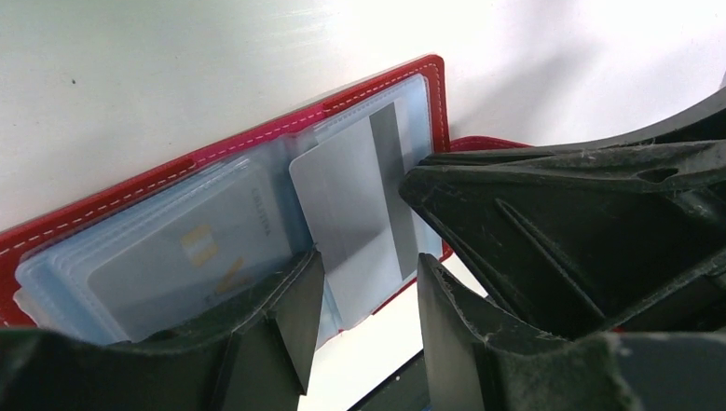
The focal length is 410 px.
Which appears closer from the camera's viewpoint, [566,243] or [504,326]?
[504,326]

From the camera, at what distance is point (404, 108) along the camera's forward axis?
0.155 metres

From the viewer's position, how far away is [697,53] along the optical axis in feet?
1.218

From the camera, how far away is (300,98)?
129 millimetres

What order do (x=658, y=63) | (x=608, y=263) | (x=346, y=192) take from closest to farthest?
(x=608, y=263)
(x=346, y=192)
(x=658, y=63)

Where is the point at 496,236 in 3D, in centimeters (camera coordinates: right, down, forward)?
(4.7, 1.1, 13.9)

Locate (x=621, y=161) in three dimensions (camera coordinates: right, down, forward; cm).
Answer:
(7.8, -1.3, 11.9)

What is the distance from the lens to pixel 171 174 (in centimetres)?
11.2

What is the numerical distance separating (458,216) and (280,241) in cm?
6.3

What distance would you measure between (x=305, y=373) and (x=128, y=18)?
0.102 metres

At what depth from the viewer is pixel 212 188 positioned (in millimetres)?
117

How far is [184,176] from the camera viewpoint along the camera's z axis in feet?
0.375

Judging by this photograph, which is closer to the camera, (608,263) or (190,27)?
(190,27)

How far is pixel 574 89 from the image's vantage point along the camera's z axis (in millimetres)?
243

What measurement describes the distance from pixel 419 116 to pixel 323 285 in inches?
2.99

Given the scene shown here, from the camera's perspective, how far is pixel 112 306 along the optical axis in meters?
0.107

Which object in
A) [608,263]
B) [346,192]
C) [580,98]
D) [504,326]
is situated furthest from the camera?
[580,98]

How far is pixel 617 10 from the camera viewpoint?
0.786 feet

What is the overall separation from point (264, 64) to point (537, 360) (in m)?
0.106

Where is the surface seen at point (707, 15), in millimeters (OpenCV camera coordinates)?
(306, -169, 346)

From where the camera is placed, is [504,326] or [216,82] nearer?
[504,326]

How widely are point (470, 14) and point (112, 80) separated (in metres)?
0.130

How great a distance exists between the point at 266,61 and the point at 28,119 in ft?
0.187
